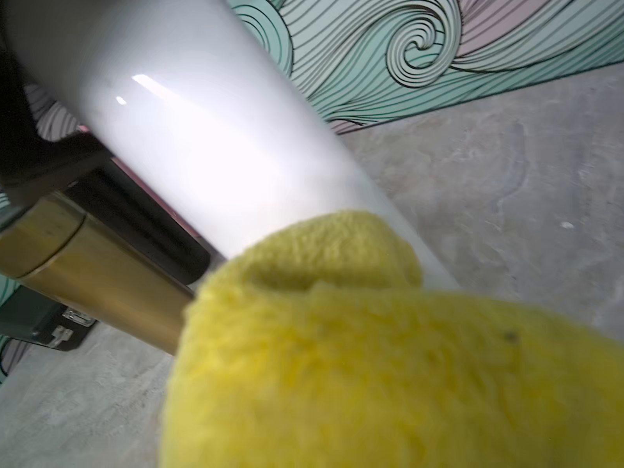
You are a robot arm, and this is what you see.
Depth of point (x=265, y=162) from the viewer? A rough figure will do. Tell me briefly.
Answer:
Somewhere near 3 inches.
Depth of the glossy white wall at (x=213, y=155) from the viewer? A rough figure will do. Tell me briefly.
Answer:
Somewhere near 3 inches.
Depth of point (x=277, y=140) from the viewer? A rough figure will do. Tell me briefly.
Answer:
Somewhere near 3 inches.
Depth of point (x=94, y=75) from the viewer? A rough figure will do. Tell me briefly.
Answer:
Somewhere near 3 inches.
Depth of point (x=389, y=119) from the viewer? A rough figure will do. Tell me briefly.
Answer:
Somewhere near 21 inches.
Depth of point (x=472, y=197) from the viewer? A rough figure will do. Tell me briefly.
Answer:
Somewhere near 13 inches.
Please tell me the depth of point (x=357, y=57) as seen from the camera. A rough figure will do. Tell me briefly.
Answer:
Close to 18 inches.
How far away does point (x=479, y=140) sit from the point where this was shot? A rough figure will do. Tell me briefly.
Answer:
That's 15 inches.
